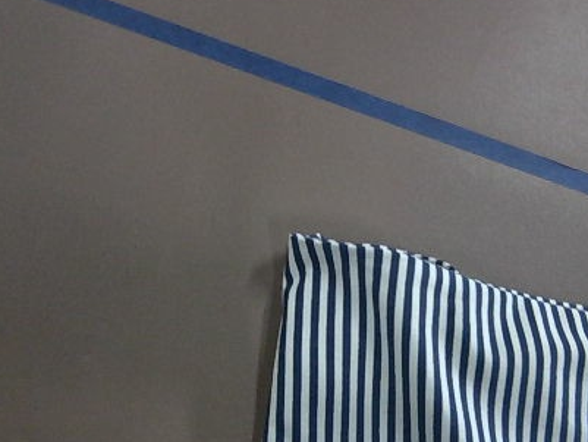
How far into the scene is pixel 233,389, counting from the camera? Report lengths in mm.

260

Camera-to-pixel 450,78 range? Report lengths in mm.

306

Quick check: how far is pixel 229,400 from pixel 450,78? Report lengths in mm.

169

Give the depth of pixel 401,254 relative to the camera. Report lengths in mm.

253

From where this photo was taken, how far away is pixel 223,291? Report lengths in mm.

270

